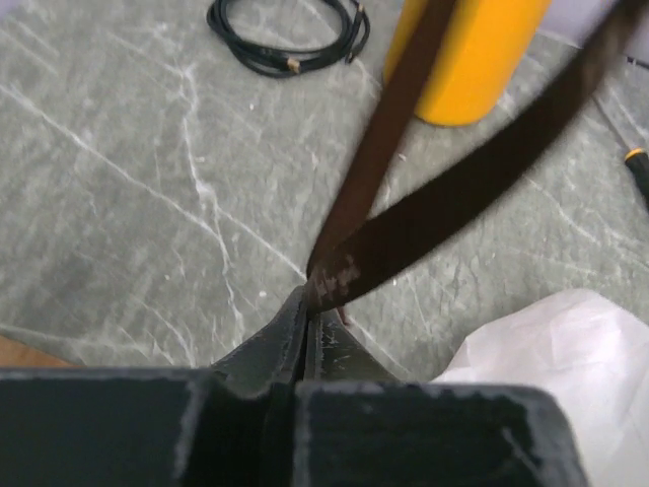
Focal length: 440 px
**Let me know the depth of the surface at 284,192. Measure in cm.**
38.8 cm

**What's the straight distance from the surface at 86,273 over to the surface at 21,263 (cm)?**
4.9 cm

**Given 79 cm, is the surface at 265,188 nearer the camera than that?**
yep

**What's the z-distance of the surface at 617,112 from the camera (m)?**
0.483 m

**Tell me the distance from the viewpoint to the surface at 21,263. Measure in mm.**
335 mm

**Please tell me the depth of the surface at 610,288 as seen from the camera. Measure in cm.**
38.2 cm

